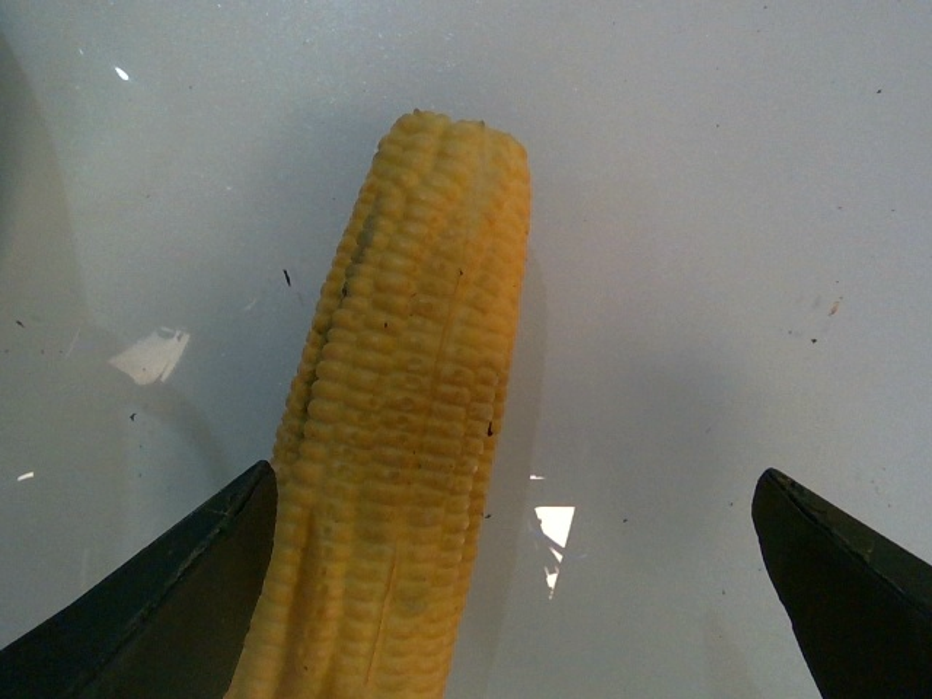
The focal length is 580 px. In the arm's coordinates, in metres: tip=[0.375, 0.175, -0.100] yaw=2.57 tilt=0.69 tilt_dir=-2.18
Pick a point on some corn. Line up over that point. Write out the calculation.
Corn: at (401, 423)
Going straight down, the gripper lands at: (497, 480)
Gap right in the image ≈ -0.020 m
Gap up in the image ≈ 0.011 m
Image right, in the arm's axes = (cos(yaw), sin(yaw)) = (cos(2.57), sin(2.57)) = (-0.841, 0.541)
Image up, in the arm's axes = (-sin(yaw), cos(yaw)) = (-0.541, -0.841)
Move = gap right × image right + gap up × image up = -0.020 × (-0.841, 0.541) + 0.011 × (-0.541, -0.841) = (0.011, -0.020) m
New position = tip + move = (0.375, 0.175) + (0.011, -0.020) = (0.386, 0.155) m
Distance to move = √(0.011² + (-0.020)²) = 0.023 m
Lined up to begin with (within 0.02 m)? 0.023 ≥ 0.02, so no
